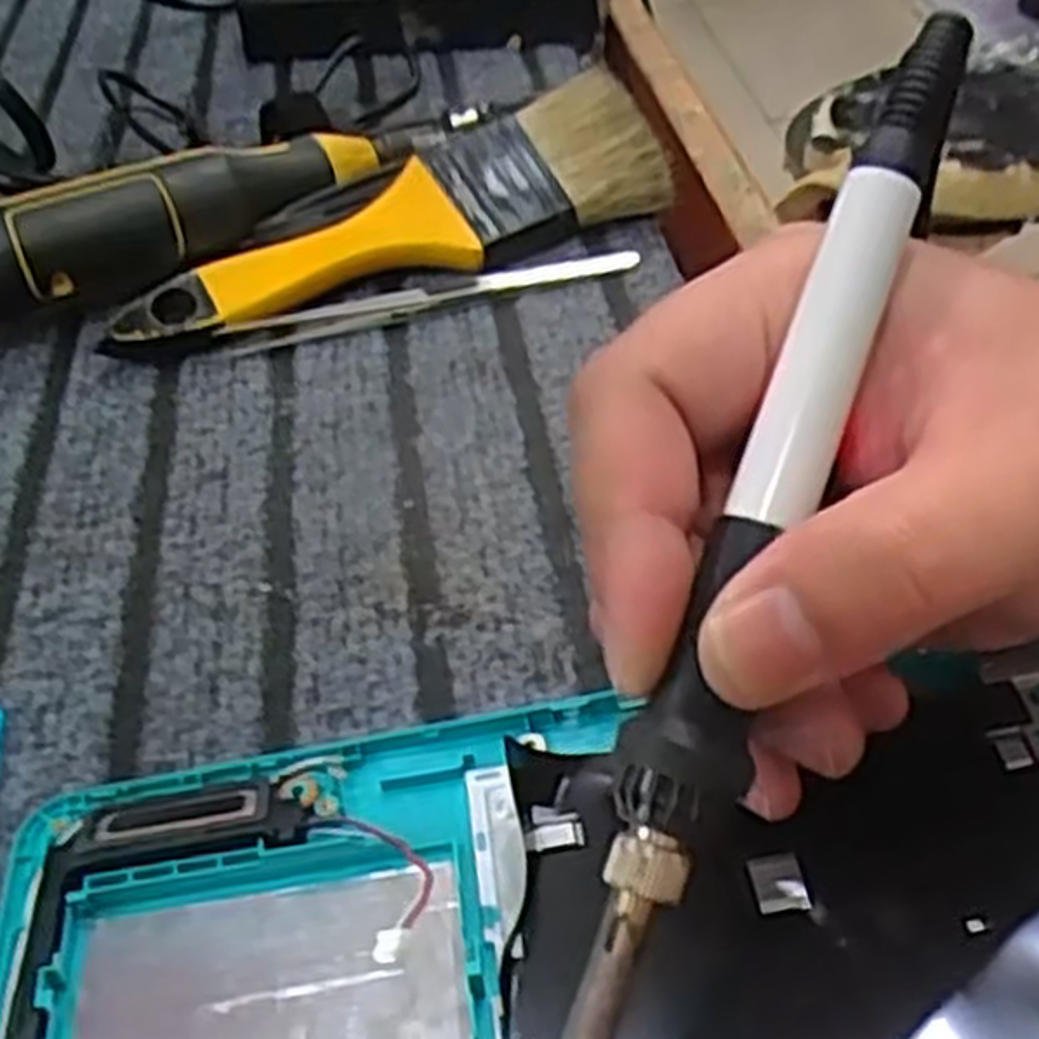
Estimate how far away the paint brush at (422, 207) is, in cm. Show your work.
Opposite edges: (102, 346), (636, 100)
Real span across the line of sight ≈ 18.9 cm
Span in the image = √((636 - 102)² + (346 - 100)²) = 588 px
Focal length ≈ 1310 px
Depth = focal length × real span / span in the image = 1310 × 18.9 / 588 = 42.1 cm
